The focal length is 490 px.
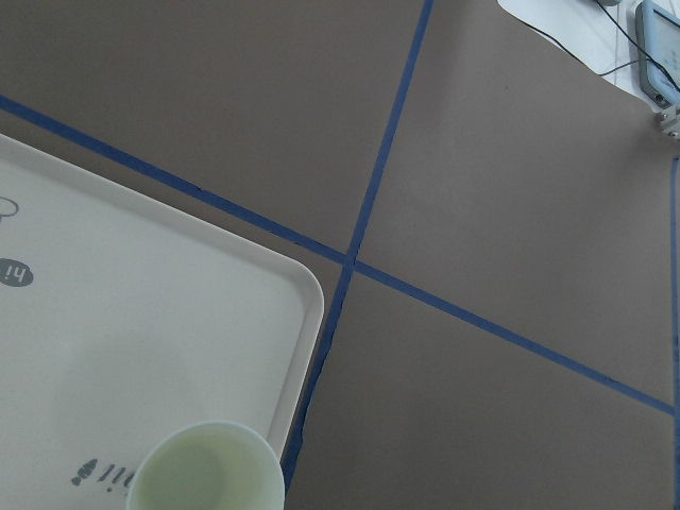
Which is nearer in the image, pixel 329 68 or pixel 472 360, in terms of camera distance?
pixel 472 360

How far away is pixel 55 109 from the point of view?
13.87 inches

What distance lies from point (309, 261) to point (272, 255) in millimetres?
36

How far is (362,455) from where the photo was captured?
37.0 centimetres

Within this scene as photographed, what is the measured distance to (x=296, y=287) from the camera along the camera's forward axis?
1.261 feet

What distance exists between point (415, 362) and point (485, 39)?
39.1cm

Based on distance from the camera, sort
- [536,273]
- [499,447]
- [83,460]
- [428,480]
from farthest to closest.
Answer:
[536,273] > [499,447] > [428,480] > [83,460]

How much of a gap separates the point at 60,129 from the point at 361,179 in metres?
0.239

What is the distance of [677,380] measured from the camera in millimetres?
537

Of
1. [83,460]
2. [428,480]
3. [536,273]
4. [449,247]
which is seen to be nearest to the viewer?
[83,460]

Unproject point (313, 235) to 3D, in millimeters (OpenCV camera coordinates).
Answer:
(-22, -19, 408)

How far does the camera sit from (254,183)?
40.0 cm

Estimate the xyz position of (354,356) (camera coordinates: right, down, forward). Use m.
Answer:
(0.011, 0.078, 0.391)

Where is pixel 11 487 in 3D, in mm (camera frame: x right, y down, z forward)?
(-188, 131, 279)

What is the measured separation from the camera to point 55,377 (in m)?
0.304

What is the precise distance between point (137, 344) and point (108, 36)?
0.242 metres

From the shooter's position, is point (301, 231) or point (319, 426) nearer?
point (319, 426)

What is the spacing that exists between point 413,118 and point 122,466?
1.270 feet

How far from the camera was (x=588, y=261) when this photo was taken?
53.4cm

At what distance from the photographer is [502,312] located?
0.465 meters

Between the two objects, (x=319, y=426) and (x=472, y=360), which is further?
(x=472, y=360)

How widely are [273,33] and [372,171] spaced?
155 millimetres

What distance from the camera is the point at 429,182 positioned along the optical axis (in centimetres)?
47.6
